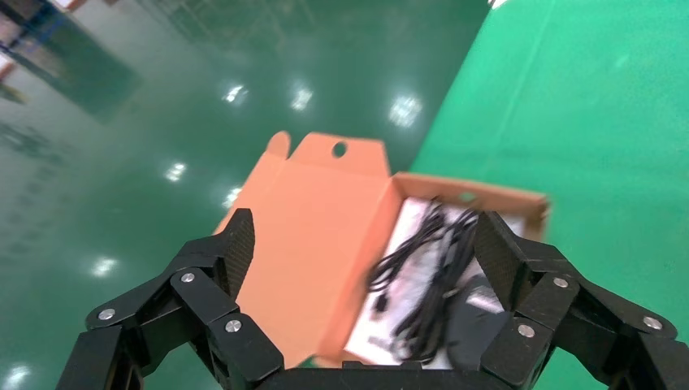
Ranking the spot at (149, 323) and the spot at (219, 262) by distance from the camera, which comes out farther?
a) the spot at (219, 262)
b) the spot at (149, 323)
Answer:
a)
Not the pixel distance, the real one: how far is the spot at (599, 355) from the spot at (660, 344)?
a) 19mm
b) 31mm
c) 51mm
d) 82mm
Answer:
a)
What distance separates the spot at (88, 353) from the spot at (149, 323), in millimetres?
Answer:
17mm.
Between the spot at (219, 262) and the spot at (619, 319), how far is it?
a) 36mm
b) 119mm
c) 66mm
Answer:
b)
If I'm looking through this camera, how far away is the spot at (599, 355)?
a) 99mm
b) 31mm
c) 55mm
Answer:
a)
